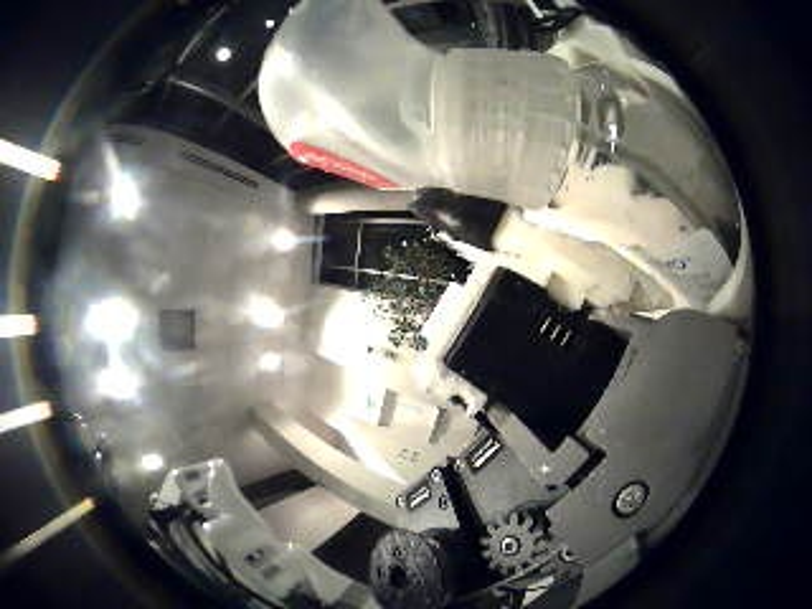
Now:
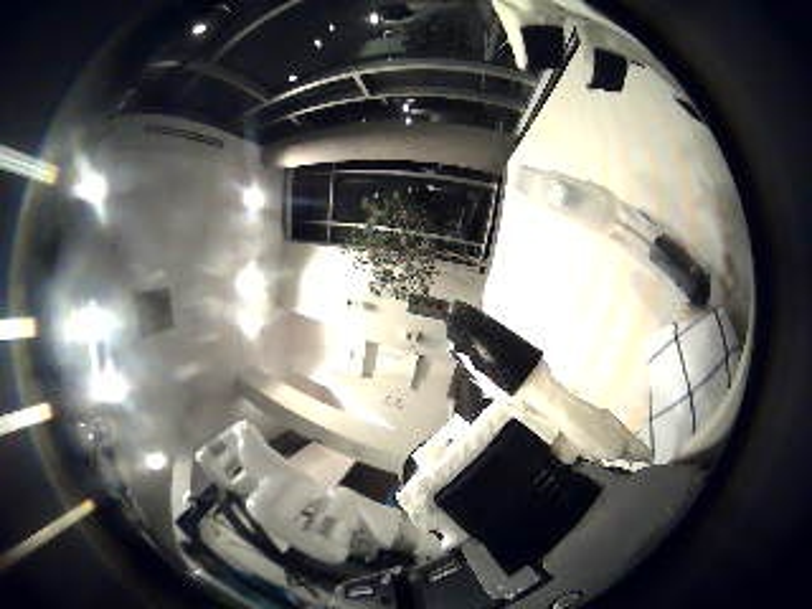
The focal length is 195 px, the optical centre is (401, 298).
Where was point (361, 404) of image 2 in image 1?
[376, 455]
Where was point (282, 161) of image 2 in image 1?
[313, 207]
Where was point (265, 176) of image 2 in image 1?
[296, 220]
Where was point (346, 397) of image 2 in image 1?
[360, 445]
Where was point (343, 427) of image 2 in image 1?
[350, 474]
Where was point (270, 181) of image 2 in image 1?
[301, 225]
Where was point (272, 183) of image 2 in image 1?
[303, 228]
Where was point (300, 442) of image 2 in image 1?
[301, 483]
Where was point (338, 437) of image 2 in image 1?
[343, 484]
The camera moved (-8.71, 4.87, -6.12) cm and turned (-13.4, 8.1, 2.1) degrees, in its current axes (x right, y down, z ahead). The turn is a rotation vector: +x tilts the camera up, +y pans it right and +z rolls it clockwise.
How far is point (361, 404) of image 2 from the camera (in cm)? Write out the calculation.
In image 1: (376, 455)
Lens distortion: too large to triangulate
Depth by eye ≈ 369.4 cm
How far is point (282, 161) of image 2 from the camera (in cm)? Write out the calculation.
In image 1: (313, 207)
Lens distortion: too large to triangulate
Depth by eye ≈ 240.2 cm
